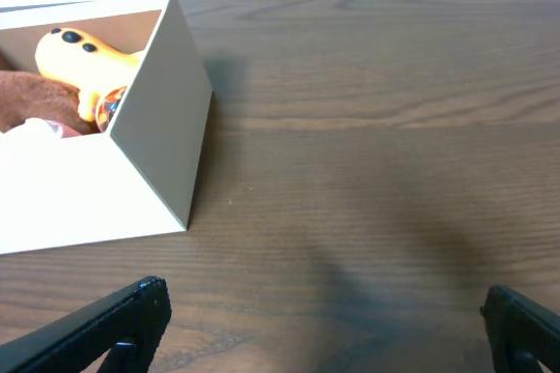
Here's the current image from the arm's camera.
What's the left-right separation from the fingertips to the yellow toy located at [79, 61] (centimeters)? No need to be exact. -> left: 21
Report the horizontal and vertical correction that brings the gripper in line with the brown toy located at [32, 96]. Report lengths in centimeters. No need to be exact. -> left: 22; up: 3
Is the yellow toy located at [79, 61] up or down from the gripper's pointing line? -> up
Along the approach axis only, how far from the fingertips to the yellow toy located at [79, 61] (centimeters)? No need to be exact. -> 22
